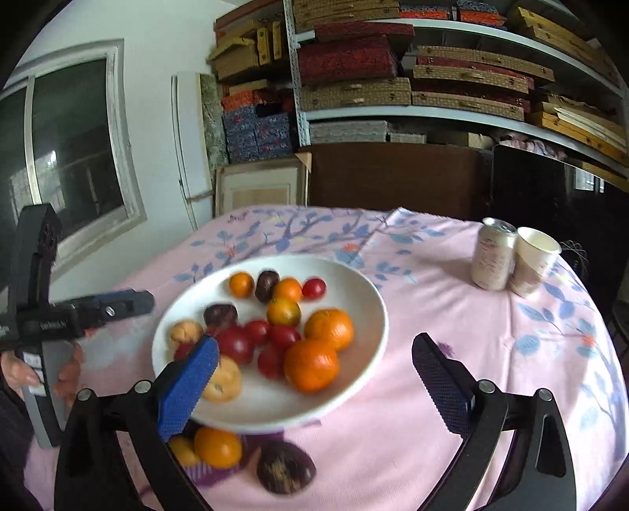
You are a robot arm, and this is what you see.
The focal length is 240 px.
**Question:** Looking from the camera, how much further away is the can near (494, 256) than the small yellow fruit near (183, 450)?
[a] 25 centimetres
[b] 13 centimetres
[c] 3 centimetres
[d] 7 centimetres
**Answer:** b

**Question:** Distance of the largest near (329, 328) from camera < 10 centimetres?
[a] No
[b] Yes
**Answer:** a

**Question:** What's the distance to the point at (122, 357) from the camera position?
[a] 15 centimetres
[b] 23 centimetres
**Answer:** b

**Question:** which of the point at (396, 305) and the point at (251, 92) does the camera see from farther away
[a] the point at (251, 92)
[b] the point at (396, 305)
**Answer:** a

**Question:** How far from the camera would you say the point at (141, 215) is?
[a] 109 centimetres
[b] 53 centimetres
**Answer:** a

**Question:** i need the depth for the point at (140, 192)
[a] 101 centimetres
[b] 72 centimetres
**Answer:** a

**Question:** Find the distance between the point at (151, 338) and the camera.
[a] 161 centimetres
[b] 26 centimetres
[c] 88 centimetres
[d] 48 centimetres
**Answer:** b

